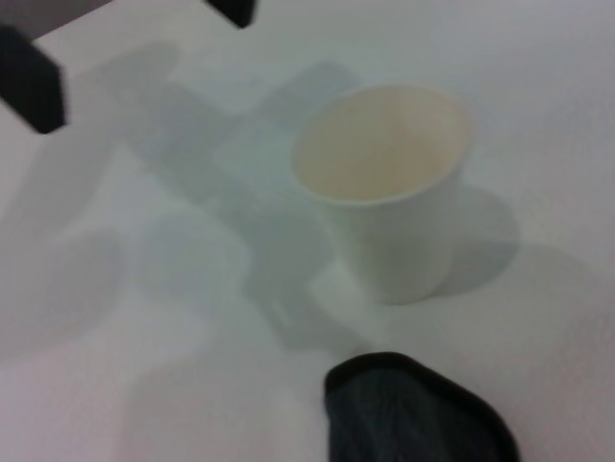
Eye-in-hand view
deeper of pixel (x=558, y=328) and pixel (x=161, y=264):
Pixel (x=161, y=264).
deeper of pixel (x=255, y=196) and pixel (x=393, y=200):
Pixel (x=255, y=196).
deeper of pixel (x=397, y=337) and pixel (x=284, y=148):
Pixel (x=284, y=148).
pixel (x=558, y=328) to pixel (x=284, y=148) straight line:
19.8 cm.
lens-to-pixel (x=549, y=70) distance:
36.4 cm.
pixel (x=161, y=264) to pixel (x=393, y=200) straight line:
16.9 cm.
